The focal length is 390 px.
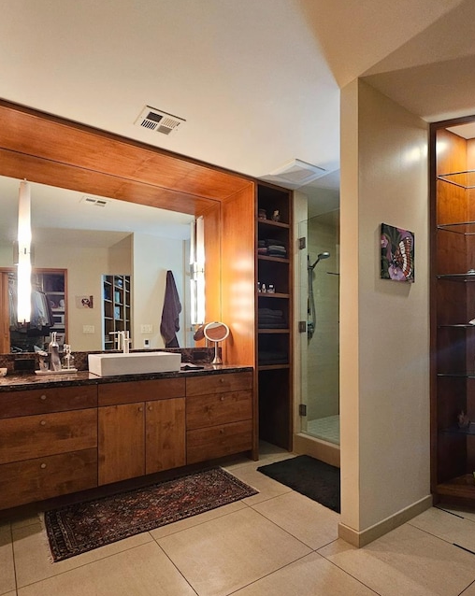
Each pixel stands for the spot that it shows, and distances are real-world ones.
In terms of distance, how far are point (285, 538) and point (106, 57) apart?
2.67m

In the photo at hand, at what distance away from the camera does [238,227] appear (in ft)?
12.0

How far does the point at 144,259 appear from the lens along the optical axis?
370cm

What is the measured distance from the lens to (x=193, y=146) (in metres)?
2.83

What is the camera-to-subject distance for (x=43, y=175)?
3.07 m

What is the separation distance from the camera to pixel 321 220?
12.4ft

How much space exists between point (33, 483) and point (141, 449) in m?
0.68

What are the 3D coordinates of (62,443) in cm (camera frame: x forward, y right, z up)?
(260, -111, -92)

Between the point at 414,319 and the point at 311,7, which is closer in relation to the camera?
the point at 311,7

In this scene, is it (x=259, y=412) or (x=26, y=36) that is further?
(x=259, y=412)

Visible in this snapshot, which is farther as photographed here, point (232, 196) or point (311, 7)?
point (232, 196)

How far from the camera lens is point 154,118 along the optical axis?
2.43 metres

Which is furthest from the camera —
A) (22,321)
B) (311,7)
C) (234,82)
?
(22,321)

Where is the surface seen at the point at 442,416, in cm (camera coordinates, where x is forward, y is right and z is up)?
(257, 138, -79)

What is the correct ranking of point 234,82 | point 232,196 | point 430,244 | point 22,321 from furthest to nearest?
point 232,196, point 22,321, point 430,244, point 234,82

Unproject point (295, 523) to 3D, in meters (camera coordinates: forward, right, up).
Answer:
(2.38, 0.35, -1.34)

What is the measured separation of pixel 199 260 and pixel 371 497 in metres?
2.62

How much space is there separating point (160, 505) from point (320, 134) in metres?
2.71

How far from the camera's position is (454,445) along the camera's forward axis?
8.67ft

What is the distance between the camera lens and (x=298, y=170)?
10.6 feet

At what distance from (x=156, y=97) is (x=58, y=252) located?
5.36 feet

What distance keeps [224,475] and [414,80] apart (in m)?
2.98

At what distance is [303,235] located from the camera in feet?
12.3
